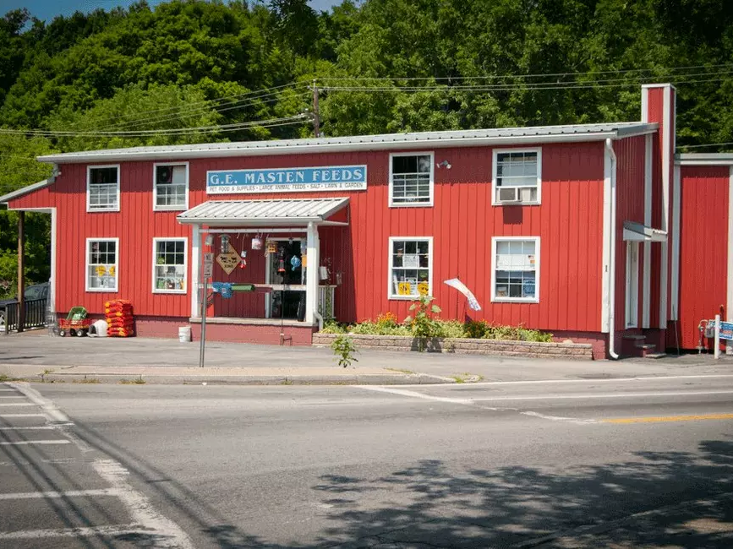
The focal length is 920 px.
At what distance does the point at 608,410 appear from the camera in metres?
14.2

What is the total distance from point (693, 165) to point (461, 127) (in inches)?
702

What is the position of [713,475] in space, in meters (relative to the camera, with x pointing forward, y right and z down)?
(9.62, 3.65, 2.11)

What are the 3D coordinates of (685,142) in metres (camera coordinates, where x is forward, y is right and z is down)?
(47.17, 16.41, -6.81)

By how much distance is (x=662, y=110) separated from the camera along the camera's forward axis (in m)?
27.0

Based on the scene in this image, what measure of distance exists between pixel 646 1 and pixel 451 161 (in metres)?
15.9

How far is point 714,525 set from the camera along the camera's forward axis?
302 inches

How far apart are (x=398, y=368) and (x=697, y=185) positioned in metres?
12.3

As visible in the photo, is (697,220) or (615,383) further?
(697,220)

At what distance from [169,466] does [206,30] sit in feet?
166

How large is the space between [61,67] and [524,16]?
3287 cm

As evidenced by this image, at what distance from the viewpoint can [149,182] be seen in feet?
96.7

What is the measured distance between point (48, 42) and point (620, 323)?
57572mm

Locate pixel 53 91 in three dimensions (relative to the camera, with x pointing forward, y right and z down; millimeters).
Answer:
(61247, -20788, -12165)

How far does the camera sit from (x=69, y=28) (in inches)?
2769

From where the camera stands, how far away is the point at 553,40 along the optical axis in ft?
141

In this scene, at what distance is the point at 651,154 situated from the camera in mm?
26445

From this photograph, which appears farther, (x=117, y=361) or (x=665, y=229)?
(x=665, y=229)

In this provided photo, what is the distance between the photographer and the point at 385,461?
9.84 m

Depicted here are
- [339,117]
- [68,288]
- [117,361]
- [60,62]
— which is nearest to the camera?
[117,361]

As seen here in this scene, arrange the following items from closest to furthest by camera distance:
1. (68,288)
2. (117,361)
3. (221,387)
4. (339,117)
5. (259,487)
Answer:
1. (259,487)
2. (221,387)
3. (117,361)
4. (68,288)
5. (339,117)

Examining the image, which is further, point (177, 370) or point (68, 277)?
point (68, 277)

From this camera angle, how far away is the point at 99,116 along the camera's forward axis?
5536 centimetres
